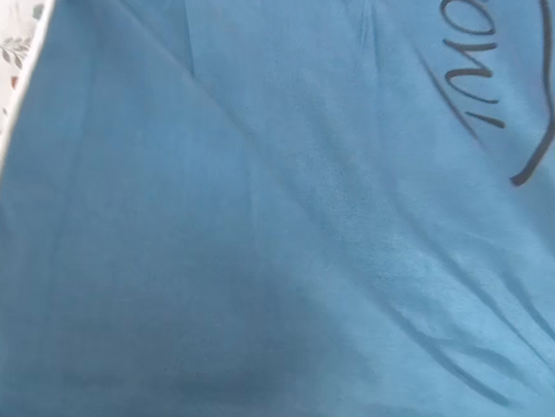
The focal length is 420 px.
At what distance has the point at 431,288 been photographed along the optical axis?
0.552 ft

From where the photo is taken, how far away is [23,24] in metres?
0.257

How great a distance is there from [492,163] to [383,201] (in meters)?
0.058

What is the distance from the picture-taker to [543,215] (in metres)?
0.195

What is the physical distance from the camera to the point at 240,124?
0.184 m

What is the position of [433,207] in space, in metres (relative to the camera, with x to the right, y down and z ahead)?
(0.066, 0.001, 0.179)

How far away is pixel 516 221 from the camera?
0.603 feet

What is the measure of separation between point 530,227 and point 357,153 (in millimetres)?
84

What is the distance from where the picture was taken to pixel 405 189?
180mm

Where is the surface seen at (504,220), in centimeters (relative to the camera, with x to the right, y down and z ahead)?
(9.8, 0.6, 18.3)

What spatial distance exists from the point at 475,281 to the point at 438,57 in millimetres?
104

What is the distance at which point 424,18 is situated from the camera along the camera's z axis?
0.219m

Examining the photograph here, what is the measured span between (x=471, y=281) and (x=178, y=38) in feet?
0.525

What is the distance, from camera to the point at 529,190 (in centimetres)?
19.8

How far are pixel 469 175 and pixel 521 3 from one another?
0.370 ft

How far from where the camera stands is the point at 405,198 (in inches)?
7.03

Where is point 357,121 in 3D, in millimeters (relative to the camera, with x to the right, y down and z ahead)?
(34, -34, 188)
